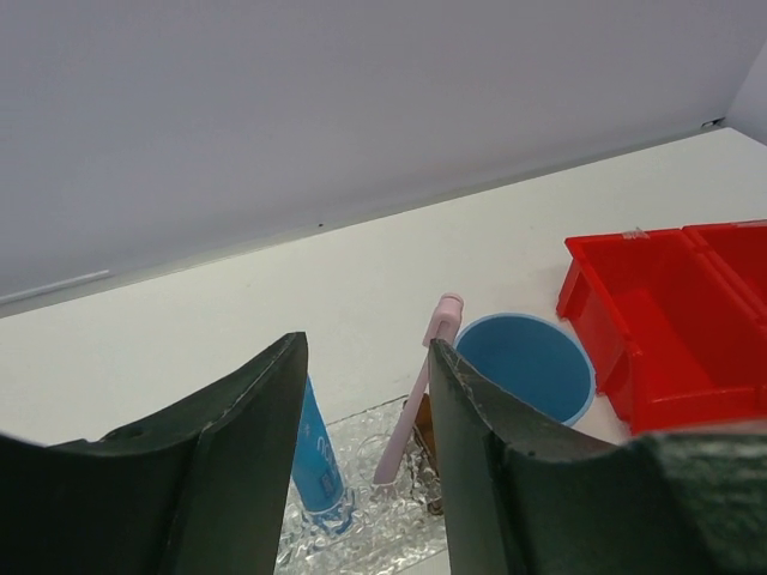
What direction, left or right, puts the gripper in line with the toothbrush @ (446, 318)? Right
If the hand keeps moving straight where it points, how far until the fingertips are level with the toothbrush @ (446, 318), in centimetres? 6.3cm
